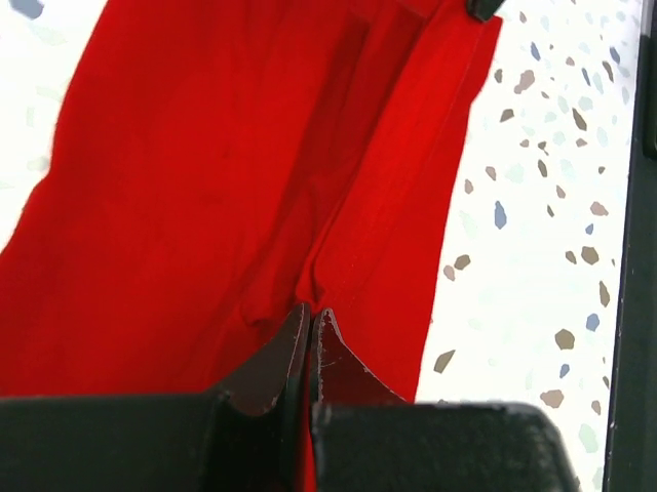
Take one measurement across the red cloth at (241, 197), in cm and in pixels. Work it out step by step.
Actual span ≈ 20.8 cm
Opposite edges: (30, 195), (448, 200)
Span in the image = √((448 - 30)² + (200 - 195)²) = 418 px
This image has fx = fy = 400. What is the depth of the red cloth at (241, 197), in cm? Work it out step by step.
Depth = focal length × actual span / span in the image = 400 × 20.8 / 418 = 19.9 cm
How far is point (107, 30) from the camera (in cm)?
17.6
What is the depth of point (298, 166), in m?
0.204
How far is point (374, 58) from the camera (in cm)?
21.6
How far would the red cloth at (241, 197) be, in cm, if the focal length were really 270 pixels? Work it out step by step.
Depth = focal length × actual span / span in the image = 270 × 20.8 / 418 = 13.4 cm
